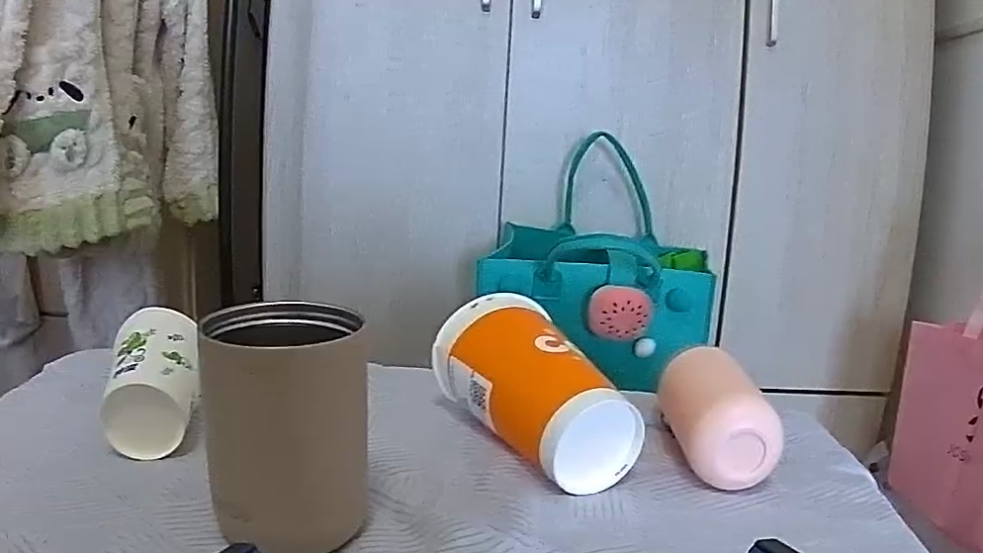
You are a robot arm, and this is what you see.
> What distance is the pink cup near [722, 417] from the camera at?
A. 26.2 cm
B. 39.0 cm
B
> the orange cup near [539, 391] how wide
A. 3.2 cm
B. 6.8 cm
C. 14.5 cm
B
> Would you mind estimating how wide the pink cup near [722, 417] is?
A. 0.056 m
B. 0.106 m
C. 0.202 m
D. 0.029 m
A
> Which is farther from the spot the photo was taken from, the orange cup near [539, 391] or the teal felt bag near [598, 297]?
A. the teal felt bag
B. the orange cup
A
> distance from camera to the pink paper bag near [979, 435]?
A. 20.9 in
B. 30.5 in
B
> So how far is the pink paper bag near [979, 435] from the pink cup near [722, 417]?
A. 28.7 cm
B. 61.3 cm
B
